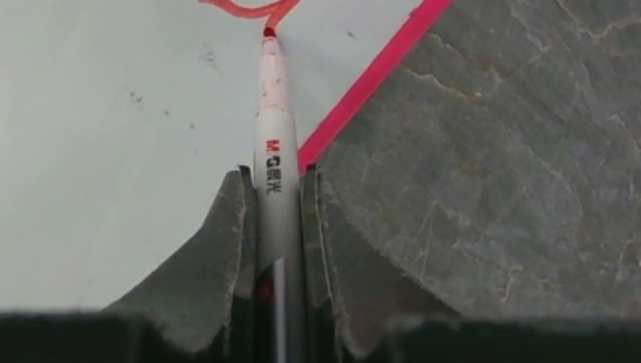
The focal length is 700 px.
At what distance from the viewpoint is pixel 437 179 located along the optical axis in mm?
390

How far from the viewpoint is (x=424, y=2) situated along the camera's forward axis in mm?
180

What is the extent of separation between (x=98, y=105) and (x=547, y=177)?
297mm

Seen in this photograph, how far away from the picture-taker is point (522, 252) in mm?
419

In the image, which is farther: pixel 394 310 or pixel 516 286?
pixel 516 286

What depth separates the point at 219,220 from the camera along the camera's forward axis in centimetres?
11.1

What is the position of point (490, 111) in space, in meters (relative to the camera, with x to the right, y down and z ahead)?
(0.097, -0.041, 0.398)

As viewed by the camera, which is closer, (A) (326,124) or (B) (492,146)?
(A) (326,124)

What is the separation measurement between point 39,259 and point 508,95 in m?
0.270

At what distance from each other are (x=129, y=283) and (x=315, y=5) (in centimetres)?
13.3

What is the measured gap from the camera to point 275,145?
0.446ft

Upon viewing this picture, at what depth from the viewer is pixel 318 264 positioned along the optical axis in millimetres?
93

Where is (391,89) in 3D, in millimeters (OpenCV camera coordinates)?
(38, -50, 371)

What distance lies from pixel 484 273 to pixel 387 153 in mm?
95

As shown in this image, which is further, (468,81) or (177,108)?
(468,81)

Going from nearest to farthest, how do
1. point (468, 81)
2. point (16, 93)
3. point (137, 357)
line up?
point (137, 357) < point (16, 93) < point (468, 81)

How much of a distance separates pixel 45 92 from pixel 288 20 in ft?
0.243

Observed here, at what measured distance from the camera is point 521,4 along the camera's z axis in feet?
1.299

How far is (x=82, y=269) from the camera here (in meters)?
0.250

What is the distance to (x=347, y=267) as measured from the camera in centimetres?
9.3

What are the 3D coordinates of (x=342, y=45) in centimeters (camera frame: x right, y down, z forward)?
(0.6, -3.7, 18.8)

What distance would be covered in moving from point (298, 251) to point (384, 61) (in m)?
0.104

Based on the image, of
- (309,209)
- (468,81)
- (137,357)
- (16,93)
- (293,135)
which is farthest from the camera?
(468,81)
